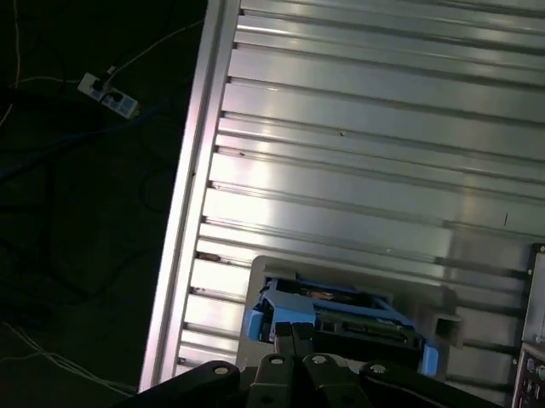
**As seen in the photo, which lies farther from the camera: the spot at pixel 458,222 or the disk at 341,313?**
The spot at pixel 458,222

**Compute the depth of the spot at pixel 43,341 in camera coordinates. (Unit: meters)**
1.255 m

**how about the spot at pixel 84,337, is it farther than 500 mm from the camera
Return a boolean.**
True

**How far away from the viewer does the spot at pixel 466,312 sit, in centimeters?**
35.2 cm

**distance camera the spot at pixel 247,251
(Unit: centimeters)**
37.2 cm

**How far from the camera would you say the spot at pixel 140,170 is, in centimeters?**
123.6 cm

